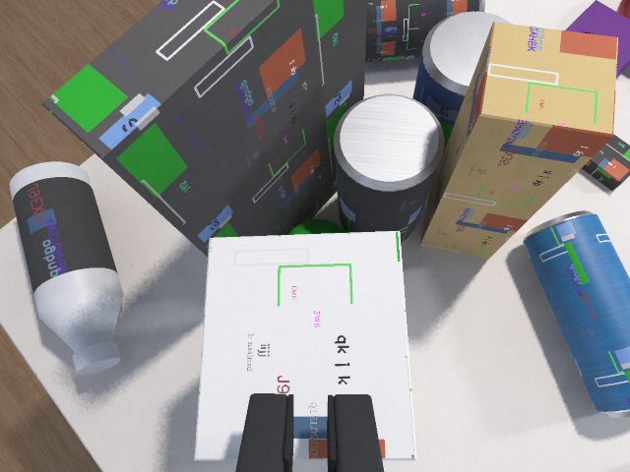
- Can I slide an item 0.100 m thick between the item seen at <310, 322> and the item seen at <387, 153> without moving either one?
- No
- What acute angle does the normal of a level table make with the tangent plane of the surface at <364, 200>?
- Roughly 0°
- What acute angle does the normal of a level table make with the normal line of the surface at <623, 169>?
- Roughly 0°
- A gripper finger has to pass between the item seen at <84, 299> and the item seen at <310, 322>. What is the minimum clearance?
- Roughly 0.112 m
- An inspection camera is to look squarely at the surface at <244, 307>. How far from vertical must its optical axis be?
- Roughly 0°
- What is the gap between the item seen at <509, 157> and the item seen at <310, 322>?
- Roughly 0.062 m
